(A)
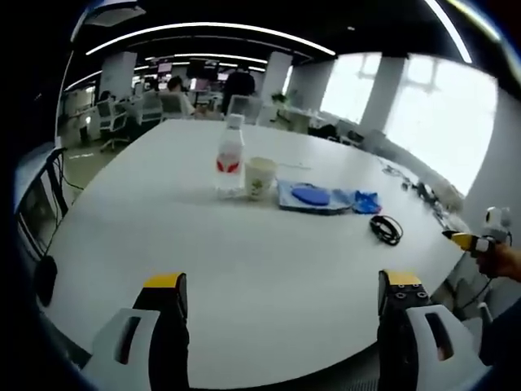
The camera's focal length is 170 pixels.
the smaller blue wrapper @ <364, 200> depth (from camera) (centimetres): 50.2
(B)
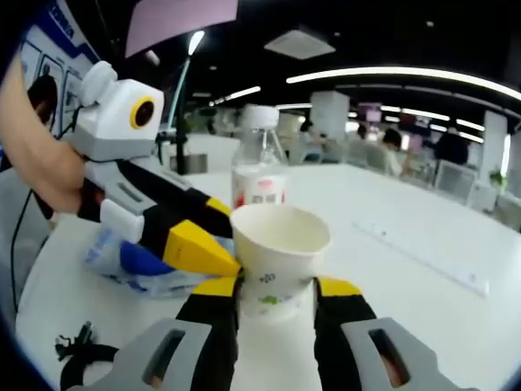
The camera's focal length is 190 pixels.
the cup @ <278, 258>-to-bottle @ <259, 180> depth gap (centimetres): 8.0
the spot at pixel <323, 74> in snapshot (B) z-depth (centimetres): 378.0
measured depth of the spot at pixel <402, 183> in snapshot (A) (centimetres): 90.4
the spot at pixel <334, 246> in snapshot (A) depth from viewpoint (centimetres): 32.6
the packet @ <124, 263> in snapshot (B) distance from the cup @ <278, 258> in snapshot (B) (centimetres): 19.7
